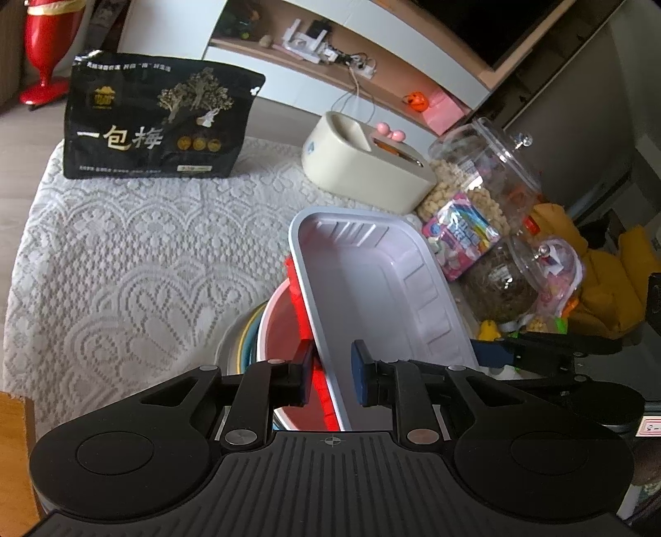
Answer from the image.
Looking through the camera, the point at x=114, y=226 is about 0.277 m away.
The depth offset of the point at x=499, y=147 relative to the point at x=172, y=163 is 0.177 m.
From where the picture was taken, the point at x=566, y=145 is about 2.453 m away.
